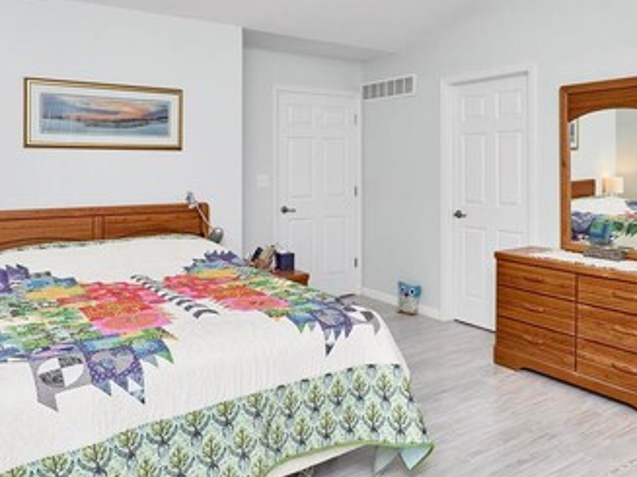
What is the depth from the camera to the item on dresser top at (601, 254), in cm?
360.7
